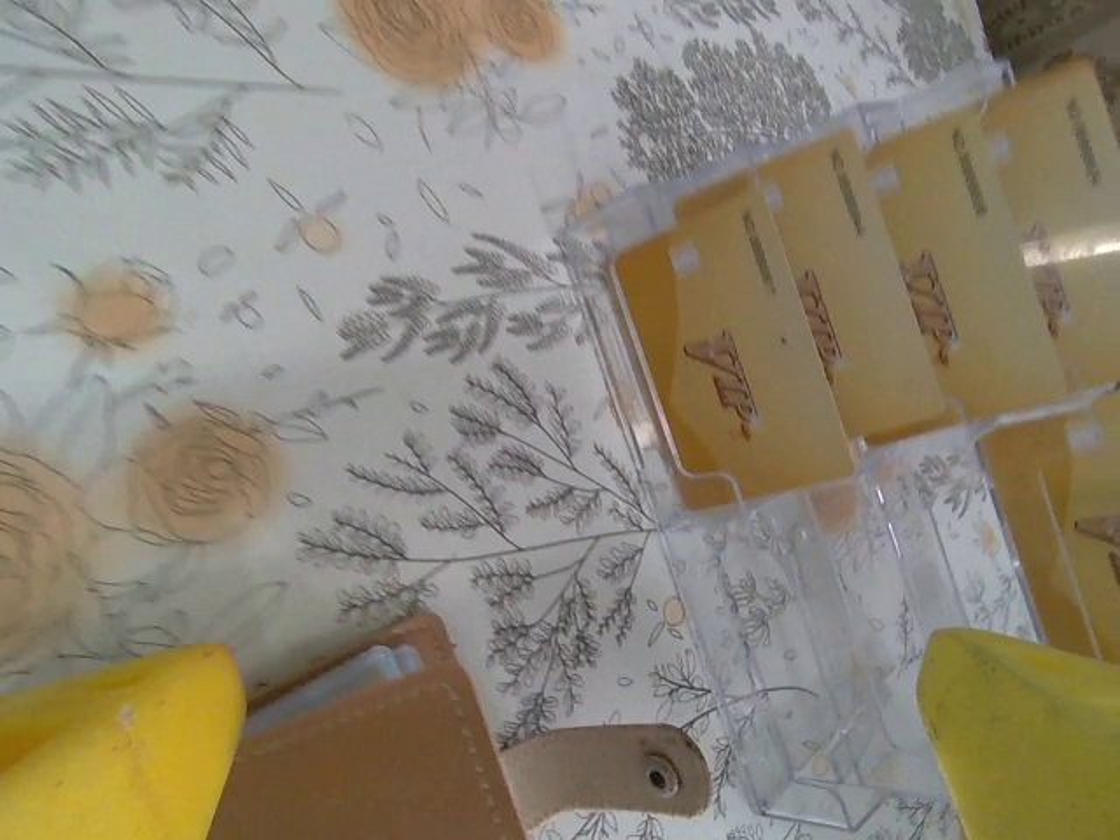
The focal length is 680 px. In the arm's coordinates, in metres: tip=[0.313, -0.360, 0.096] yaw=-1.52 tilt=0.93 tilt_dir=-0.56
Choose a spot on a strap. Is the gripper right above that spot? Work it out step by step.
Strap: at (592, 769)
Where the gripper would land: (373, 648)
Gap right in the picture ~ 0.051 m
Gap up in the picture ~ -0.030 m
Picture right, in the arm's axes = (cos(yaw), sin(yaw)) = (cos(-1.52), sin(-1.52)) = (0.051, -0.999)
Picture up, in the arm's axes = (-sin(yaw), cos(yaw)) = (0.999, 0.051)
Move = gap right * picture right + gap up * picture up = 0.051 * (0.051, -0.999) + (-0.030) * (0.999, 0.051) = (-0.027, -0.052) m
New position = tip + move = (0.313, -0.360) + (-0.027, -0.052) = (0.286, -0.412) m
Distance to move = sqrt((-0.027)**2 + (-0.052)**2) = 0.059 m
Lined up (within 0.02 m)? 0.059 >= 0.02, so no
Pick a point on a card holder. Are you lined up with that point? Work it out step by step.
Card holder: at (308, 779)
Where the gripper would land: (373, 648)
Gap right in the picture ~ -0.023 m
Gap up in the picture ~ -0.018 m
Picture right, in the arm's axes = (cos(yaw), sin(yaw)) = (cos(-1.52), sin(-1.52)) = (0.051, -0.999)
Picture up, in the arm's axes = (-sin(yaw), cos(yaw)) = (0.999, 0.051)
Move = gap right * picture right + gap up * picture up = -0.023 * (0.051, -0.999) + (-0.018) * (0.999, 0.051) = (-0.019, 0.022) m
New position = tip + move = (0.313, -0.360) + (-0.019, 0.022) = (0.294, -0.338) m
Distance to move = sqrt((-0.019)**2 + 0.022**2) = 0.029 m
Lined up (within 0.02 m)? 0.029 >= 0.02, so no
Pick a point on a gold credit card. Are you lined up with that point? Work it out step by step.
Gold credit card: at (709, 289)
Where the gripper would land: (373, 648)
Gap right in the picture ~ 0.083 m
Gap up in the picture ~ 0.097 m
Picture right, in the arm's axes = (cos(yaw), sin(yaw)) = (cos(-1.52), sin(-1.52)) = (0.051, -0.999)
Picture up, in the arm's axes = (-sin(yaw), cos(yaw)) = (0.999, 0.051)
Move = gap right * picture right + gap up * picture up = 0.083 * (0.051, -0.999) + 0.097 * (0.999, 0.051) = (0.101, -0.078) m
New position = tip + move = (0.313, -0.360) + (0.101, -0.078) = (0.414, -0.438) m
Distance to move = sqrt(0.101**2 + (-0.078)**2) = 0.128 m
Lined up (within 0.02 m)? 0.128 >= 0.02, so no
